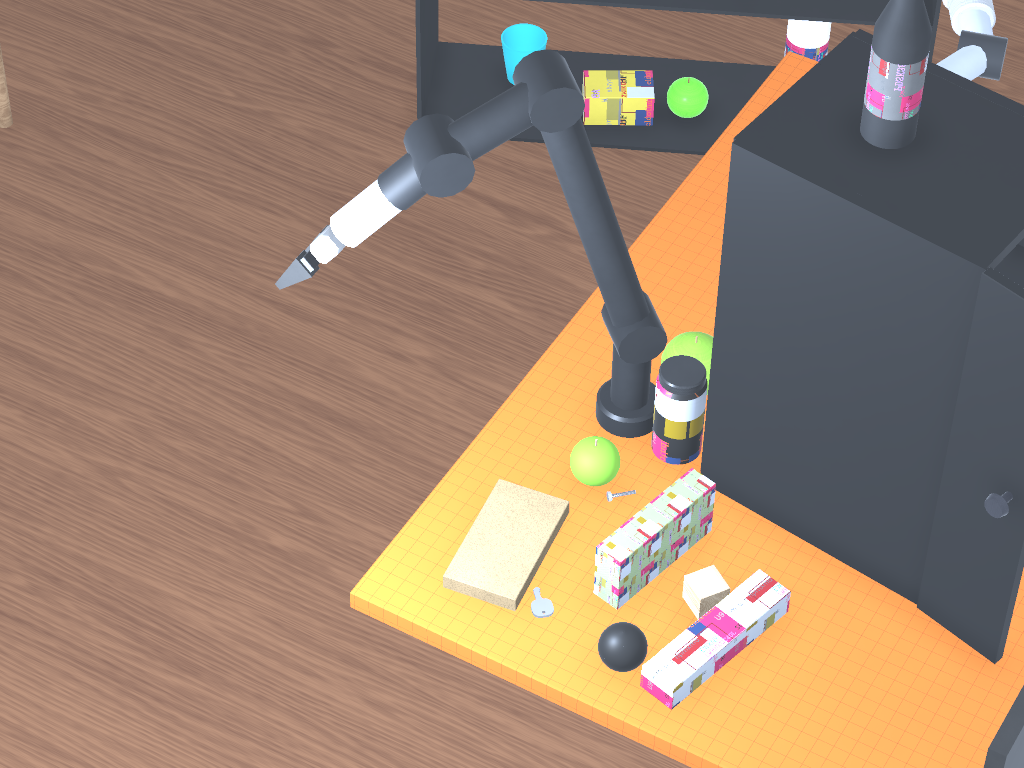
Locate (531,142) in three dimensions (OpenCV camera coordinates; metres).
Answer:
(0.035, -0.432, 4.716)

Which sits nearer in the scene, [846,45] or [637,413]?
[846,45]

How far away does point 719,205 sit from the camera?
11.669 feet

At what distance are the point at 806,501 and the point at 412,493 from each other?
1.147m

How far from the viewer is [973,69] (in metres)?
3.306

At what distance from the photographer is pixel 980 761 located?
2.923 meters

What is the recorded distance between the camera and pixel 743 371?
303.2cm

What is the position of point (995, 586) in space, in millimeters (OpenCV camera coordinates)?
(539, 226, 2938)

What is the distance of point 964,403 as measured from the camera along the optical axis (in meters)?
2.813

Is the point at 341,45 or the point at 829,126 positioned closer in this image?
the point at 829,126

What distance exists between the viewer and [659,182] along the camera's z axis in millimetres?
4646

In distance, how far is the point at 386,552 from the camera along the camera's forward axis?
3.122m

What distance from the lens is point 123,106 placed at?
187.80 inches

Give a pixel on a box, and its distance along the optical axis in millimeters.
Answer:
(506,544), 3105 millimeters

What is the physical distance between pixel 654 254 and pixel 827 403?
578mm

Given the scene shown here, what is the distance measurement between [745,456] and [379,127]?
1.783 m

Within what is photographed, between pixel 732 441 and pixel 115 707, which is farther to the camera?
pixel 115 707

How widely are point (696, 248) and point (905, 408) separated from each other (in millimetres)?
668
